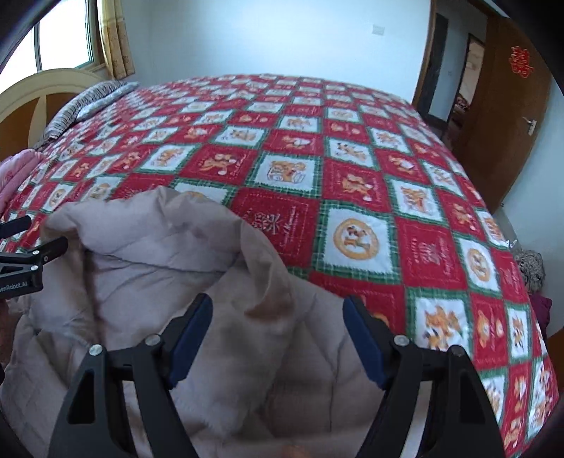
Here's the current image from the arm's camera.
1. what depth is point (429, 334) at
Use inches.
Roughly 5.8 inches.
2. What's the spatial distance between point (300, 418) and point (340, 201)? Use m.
Roughly 0.222 meters.
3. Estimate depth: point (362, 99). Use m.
Roughly 0.561 meters.
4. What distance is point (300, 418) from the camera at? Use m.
Roughly 0.098 meters.
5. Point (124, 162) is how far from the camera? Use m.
Roughly 0.303 meters.
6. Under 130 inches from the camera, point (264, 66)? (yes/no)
Yes.
